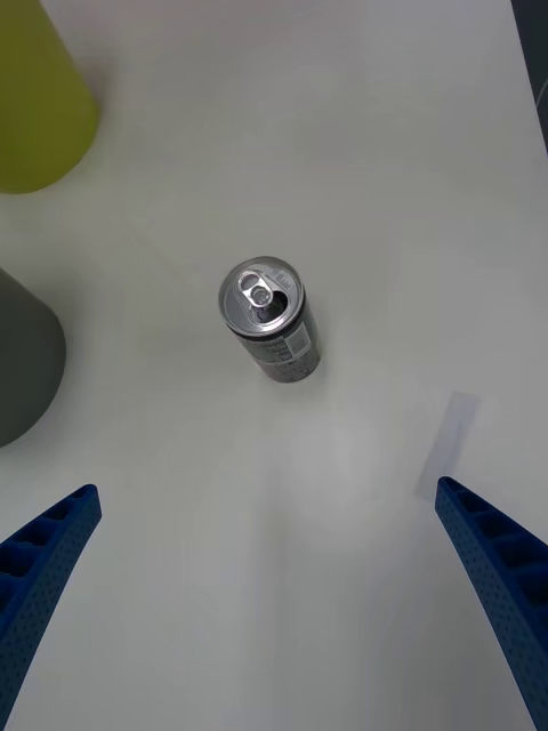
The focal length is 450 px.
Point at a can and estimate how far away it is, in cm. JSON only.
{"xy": [268, 308], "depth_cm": 26.5}
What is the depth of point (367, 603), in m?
0.301
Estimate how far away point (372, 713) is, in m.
0.282
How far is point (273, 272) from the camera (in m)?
0.269
